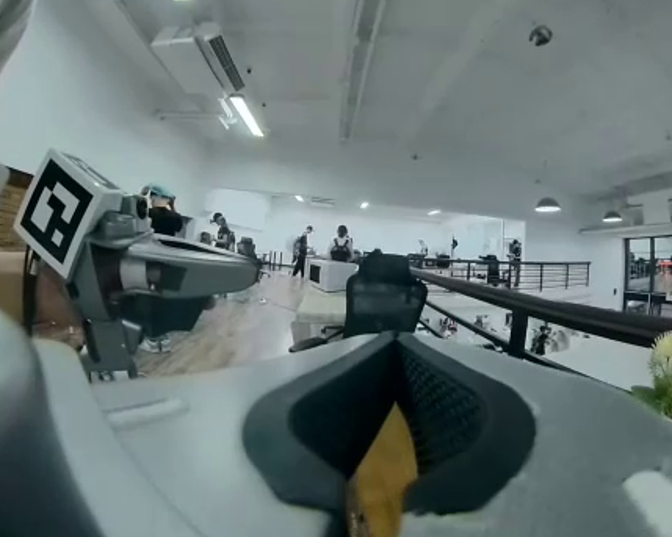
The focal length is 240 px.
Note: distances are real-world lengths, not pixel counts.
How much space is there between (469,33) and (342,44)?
1422mm

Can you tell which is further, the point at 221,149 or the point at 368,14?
the point at 221,149

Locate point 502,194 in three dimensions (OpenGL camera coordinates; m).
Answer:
(3.435, 1.457, -3.930)

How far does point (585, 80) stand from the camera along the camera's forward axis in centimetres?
123.8

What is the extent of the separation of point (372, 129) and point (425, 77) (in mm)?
1649

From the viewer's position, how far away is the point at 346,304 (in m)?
1.509

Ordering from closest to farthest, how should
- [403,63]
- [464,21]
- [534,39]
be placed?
[534,39] < [464,21] < [403,63]

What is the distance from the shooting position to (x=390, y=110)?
3.203 meters

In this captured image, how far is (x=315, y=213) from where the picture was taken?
5.182m

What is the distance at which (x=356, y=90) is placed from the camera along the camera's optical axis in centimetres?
270.8

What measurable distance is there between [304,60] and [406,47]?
1.275 metres

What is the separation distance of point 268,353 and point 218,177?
12.458 ft

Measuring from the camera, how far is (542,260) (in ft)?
14.054

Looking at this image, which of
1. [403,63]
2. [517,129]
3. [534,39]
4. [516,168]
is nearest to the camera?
[534,39]

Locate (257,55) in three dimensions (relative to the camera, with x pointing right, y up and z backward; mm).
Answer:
(-1141, 2513, -2220)

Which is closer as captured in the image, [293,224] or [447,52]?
[447,52]

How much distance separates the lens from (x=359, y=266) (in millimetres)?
1495

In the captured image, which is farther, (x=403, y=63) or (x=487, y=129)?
(x=487, y=129)

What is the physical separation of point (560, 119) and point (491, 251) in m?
3.385

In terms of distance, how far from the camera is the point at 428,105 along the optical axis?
2.828 m

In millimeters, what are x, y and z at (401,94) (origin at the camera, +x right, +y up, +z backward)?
(864, 2545, -2763)

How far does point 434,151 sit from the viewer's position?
3.903 meters

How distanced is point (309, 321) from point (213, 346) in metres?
1.606
